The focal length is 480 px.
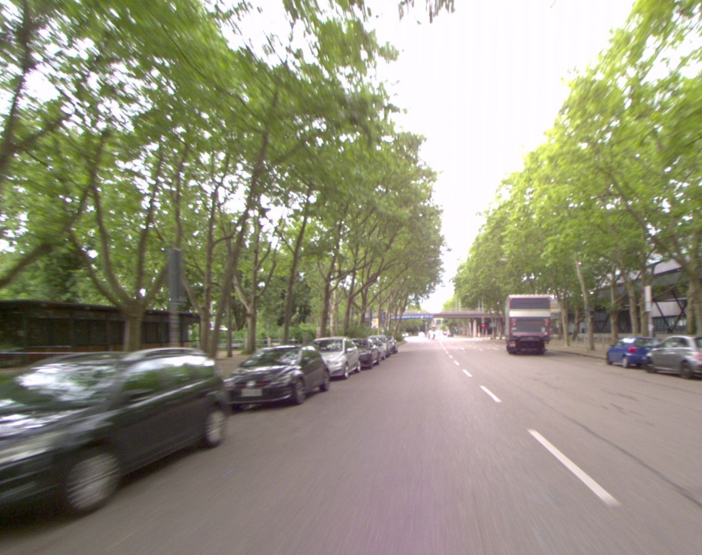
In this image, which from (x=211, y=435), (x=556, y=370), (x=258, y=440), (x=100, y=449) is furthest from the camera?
(x=556, y=370)

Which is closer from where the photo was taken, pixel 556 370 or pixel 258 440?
pixel 258 440

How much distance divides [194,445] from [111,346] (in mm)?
31262

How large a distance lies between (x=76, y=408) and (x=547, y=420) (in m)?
7.16

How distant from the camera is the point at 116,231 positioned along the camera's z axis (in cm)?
2705

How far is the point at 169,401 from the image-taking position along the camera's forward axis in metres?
6.38

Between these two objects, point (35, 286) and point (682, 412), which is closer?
point (682, 412)

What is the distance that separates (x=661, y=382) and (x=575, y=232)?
14.9 m

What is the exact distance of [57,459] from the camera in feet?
15.0

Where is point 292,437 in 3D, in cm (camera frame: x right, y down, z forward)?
(-96, 276, 815)

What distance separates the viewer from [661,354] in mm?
15350

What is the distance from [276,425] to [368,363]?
40.8ft

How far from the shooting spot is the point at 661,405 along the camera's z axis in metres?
9.04

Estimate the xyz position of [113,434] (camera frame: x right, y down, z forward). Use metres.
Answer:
(-2.42, 1.67, 5.27)

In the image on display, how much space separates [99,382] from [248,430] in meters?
3.80

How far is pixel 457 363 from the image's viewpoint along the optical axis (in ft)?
75.0

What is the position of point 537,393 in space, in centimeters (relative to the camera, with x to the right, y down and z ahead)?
(480, 294, 1128)

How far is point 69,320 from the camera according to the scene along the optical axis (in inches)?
1161

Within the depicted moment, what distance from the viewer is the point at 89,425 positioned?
5149mm

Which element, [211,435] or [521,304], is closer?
[211,435]

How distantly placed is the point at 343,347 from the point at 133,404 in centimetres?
1316

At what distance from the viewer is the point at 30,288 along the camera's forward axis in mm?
40454

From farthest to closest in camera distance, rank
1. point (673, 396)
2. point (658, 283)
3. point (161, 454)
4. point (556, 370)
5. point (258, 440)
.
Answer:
point (658, 283)
point (556, 370)
point (673, 396)
point (258, 440)
point (161, 454)
